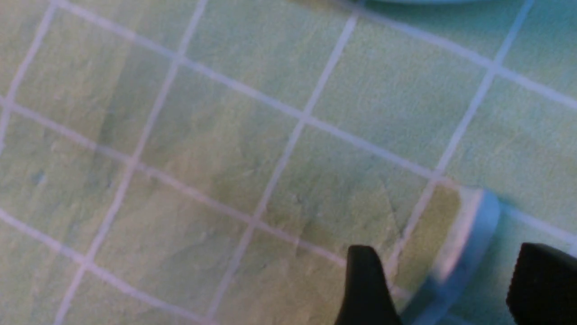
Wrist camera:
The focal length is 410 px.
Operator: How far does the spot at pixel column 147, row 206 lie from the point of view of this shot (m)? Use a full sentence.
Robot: In this image, the depth of the spot at pixel column 147, row 206 is roughly 0.140 m.
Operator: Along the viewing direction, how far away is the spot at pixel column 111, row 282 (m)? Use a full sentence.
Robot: The distance between the camera and the spot at pixel column 111, row 282 comes out to 0.145 m.
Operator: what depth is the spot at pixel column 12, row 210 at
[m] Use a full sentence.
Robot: The range from the camera to the spot at pixel column 12, row 210 is 0.147 m.
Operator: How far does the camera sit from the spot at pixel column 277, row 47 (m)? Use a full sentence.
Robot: Along the camera's viewing axis, the spot at pixel column 277, row 47 is 0.129 m out.
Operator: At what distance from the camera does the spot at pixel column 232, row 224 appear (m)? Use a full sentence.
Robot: From the viewpoint of this photo, the spot at pixel column 232, row 224 is 0.137 m away.
